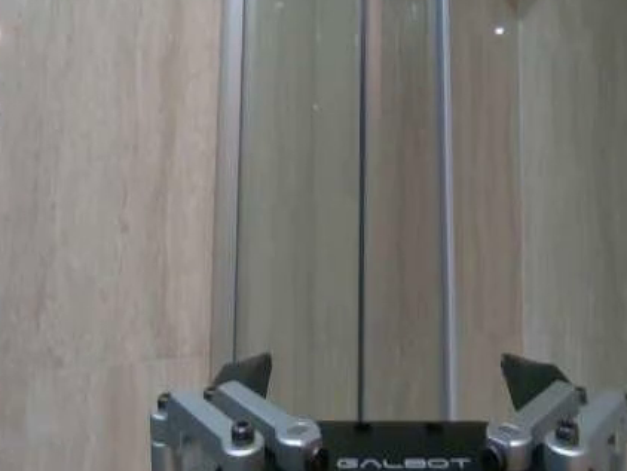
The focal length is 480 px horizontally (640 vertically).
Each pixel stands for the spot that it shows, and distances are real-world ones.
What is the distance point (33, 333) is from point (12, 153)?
0.19 m

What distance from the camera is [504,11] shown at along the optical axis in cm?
129.7

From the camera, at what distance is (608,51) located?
1088mm

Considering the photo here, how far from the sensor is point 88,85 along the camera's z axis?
30.28 inches

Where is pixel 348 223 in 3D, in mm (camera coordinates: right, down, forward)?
(42, -12, 558)

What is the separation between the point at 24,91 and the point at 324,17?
0.44m

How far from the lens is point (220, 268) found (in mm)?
840

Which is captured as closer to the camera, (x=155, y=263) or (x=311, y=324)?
(x=311, y=324)

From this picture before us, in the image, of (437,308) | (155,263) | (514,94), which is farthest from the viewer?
(514,94)

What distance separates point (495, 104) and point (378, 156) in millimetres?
865

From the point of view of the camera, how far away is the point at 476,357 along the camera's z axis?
117.8cm

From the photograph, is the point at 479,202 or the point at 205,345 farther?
the point at 479,202

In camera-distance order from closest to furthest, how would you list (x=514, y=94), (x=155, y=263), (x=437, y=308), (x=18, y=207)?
1. (x=437, y=308)
2. (x=18, y=207)
3. (x=155, y=263)
4. (x=514, y=94)

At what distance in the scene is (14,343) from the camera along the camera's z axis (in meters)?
0.72

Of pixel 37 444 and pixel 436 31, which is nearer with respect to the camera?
pixel 436 31

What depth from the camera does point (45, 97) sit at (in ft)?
2.43

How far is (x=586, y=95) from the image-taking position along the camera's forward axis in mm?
1136

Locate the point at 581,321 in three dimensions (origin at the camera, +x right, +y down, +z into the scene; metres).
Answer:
(0.652, 0.157, 1.115)

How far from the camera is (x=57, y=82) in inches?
29.51

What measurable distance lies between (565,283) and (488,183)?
0.883 ft

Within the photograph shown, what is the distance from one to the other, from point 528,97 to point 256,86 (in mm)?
828

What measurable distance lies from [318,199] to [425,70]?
0.635ft

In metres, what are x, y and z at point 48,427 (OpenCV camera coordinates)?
(-0.374, 0.203, 0.734)
